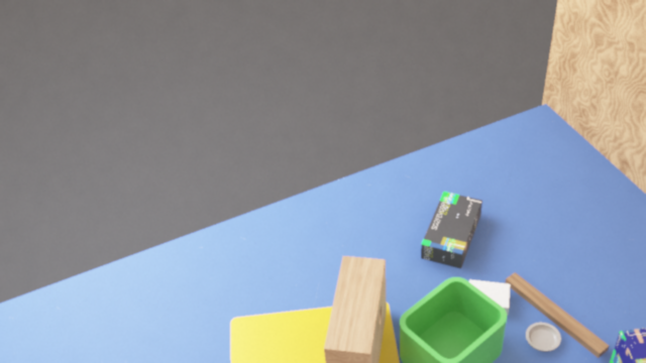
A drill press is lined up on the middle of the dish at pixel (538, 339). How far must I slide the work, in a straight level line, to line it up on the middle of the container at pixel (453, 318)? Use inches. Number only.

5.5

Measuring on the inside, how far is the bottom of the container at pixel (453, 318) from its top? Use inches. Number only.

2.9

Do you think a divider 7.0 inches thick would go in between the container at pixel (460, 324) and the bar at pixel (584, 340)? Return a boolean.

false

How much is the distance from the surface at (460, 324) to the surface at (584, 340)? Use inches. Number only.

7.2

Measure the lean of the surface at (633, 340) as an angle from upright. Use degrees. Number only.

90

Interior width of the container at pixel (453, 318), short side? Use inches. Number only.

3.7

